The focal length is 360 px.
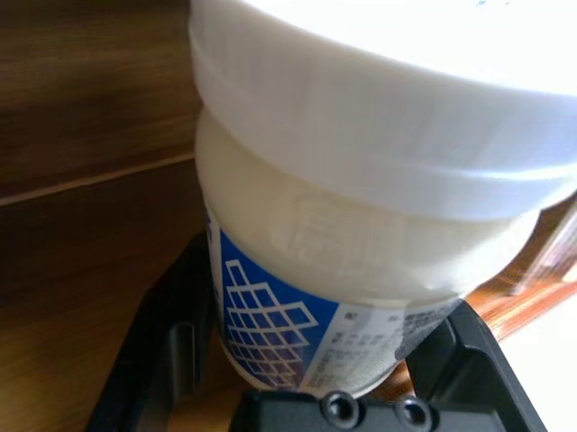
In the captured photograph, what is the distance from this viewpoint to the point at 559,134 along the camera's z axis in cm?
4.2

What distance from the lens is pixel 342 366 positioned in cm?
7.0

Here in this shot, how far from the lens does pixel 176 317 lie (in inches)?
2.70

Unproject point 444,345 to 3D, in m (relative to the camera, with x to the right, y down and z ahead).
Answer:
(0.032, 0.026, 0.072)

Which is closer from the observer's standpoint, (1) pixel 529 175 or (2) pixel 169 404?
(1) pixel 529 175

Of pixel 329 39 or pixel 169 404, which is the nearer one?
pixel 329 39

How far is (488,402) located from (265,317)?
4.5 cm

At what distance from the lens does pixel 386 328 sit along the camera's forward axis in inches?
2.39

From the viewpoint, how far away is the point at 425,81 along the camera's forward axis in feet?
0.125

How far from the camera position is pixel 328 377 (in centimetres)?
7.4

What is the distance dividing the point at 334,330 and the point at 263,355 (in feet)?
0.063

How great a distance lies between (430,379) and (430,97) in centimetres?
6.6

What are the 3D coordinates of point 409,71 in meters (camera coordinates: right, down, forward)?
(0.013, -0.016, 0.038)

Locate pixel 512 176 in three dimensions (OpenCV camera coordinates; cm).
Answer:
(3.0, -0.5, 4.6)

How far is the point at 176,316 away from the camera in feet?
0.226

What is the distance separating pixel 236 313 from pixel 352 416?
2.7 cm

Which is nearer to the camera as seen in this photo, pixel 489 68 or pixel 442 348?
pixel 489 68

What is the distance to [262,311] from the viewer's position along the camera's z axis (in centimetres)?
6.3

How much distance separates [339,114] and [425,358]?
6.2cm

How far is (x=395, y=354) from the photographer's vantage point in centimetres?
6.9
